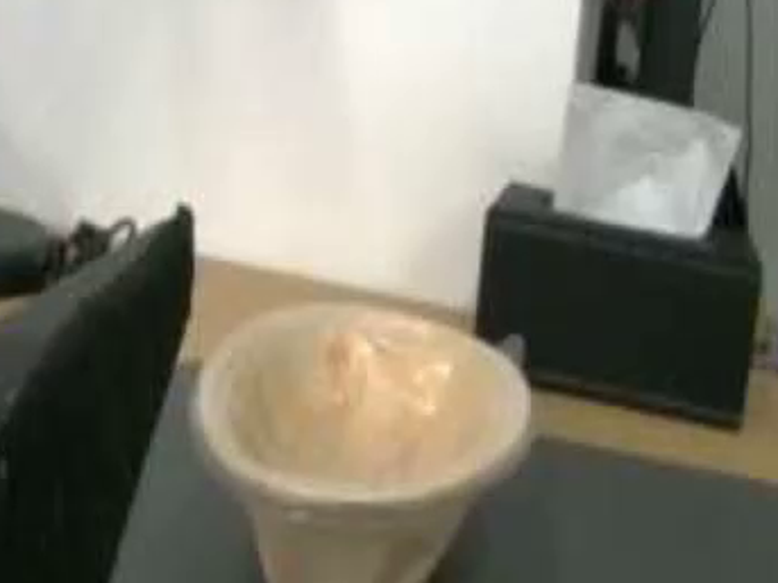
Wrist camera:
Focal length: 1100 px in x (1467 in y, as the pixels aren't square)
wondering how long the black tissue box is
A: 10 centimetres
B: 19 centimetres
B: 19 centimetres
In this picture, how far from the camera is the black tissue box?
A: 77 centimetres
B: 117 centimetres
A: 77 centimetres
